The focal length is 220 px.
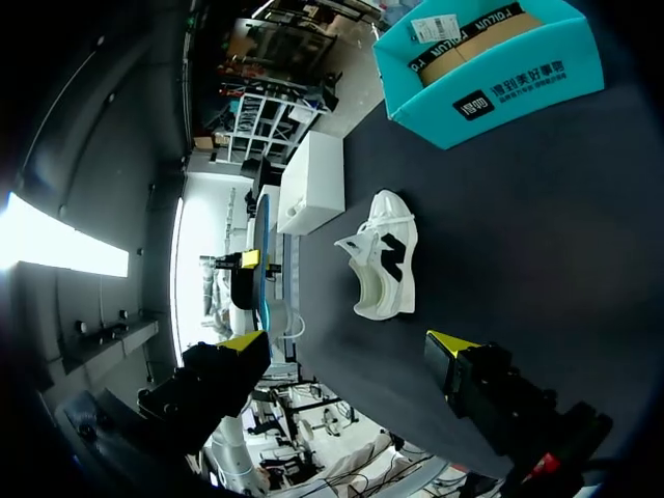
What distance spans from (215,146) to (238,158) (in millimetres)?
672

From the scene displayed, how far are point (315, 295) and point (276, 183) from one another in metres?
3.205

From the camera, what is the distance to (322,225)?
2.868 ft

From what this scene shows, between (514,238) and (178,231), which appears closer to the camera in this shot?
(514,238)

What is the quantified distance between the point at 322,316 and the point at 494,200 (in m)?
0.726

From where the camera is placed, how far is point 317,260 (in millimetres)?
897

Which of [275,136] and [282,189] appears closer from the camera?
[282,189]

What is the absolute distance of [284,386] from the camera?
83.81 inches

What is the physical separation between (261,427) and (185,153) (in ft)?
21.204

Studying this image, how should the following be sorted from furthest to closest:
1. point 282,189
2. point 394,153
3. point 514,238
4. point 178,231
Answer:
point 178,231 > point 282,189 > point 394,153 > point 514,238

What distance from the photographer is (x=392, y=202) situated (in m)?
0.453

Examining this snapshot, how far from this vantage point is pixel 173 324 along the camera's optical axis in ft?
11.273

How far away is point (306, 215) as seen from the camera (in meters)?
0.735

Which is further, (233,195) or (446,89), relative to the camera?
(233,195)

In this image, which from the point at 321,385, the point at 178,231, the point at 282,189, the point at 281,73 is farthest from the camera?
the point at 178,231

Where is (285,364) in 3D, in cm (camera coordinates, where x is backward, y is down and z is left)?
(-212.2, 120.8, 68.2)

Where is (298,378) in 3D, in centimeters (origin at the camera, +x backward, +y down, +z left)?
(-205.2, 133.2, 53.5)

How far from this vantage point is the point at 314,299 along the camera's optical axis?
0.910 m

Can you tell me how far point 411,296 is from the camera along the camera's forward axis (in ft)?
1.431

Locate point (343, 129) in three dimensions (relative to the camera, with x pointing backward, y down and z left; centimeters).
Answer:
(-247.6, -162.6, 4.8)

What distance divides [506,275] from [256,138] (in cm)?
448.4

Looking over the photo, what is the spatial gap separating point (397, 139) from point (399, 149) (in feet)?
0.116

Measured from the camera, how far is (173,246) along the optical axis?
3.631 meters
